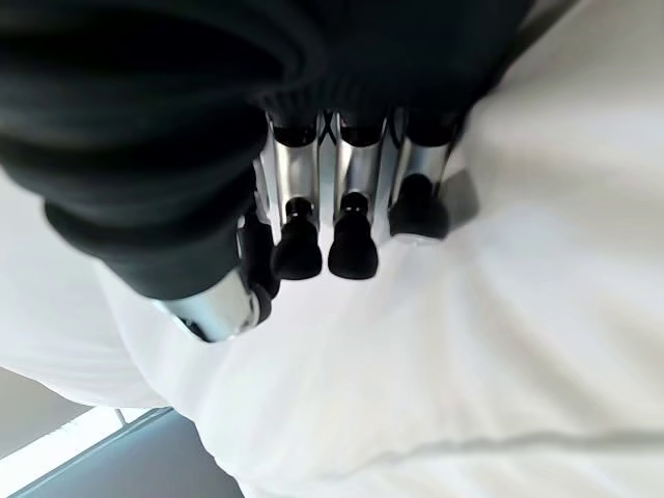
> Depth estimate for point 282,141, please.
Point 282,141 sits about 89 mm away.
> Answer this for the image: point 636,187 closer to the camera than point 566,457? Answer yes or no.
Yes.
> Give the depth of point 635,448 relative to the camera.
Close to 83 mm.
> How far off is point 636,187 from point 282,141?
~83 mm
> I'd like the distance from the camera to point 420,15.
Estimated at 59 mm.
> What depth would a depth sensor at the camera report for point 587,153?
73 mm from the camera.
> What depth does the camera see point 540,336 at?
About 93 mm.
